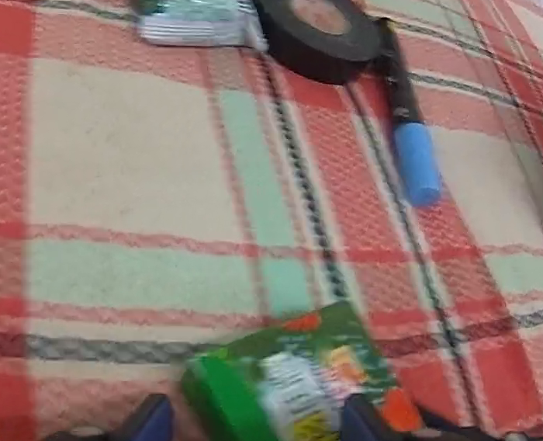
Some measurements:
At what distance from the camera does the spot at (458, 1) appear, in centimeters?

Its depth is about 43.7 cm.

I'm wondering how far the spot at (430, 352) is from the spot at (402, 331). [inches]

Roughly 0.6 in in a straight line.

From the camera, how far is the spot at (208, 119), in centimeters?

Estimated at 23.7 cm.

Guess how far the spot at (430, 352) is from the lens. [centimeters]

It's roughly 21.8 cm from the lens.

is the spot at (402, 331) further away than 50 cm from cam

no

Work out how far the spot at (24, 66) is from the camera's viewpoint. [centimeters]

It's 20.8 cm away.

